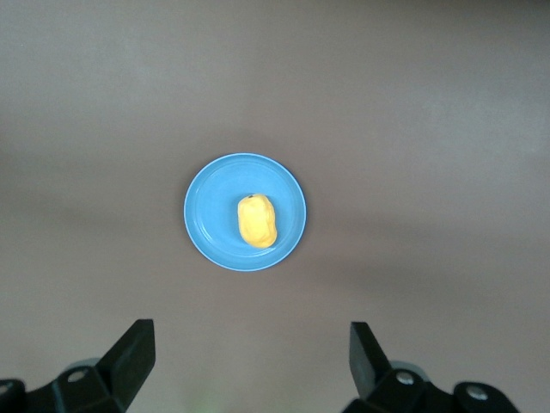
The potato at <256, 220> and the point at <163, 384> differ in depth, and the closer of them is the potato at <256, 220>.
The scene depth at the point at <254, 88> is 52.3 centimetres.
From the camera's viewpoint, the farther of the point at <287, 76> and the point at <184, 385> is the point at <184, 385>.
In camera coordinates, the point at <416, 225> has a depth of 57.1 centimetres.
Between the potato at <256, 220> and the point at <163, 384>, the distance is 39.5 centimetres.
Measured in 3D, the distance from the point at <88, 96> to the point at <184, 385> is 54.8 centimetres.
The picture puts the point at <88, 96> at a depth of 52.4 centimetres.
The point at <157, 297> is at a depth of 60.1 centimetres.
